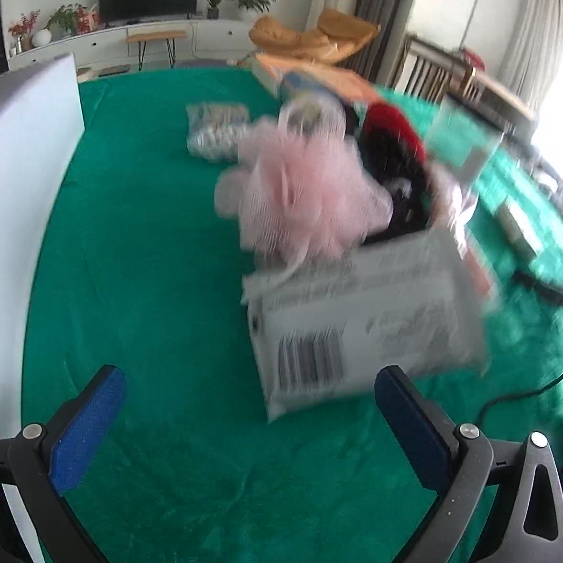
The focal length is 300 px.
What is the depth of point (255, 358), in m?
0.160
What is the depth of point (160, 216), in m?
0.213
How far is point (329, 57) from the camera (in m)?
1.476
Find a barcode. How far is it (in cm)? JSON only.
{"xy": [309, 360], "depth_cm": 14.1}
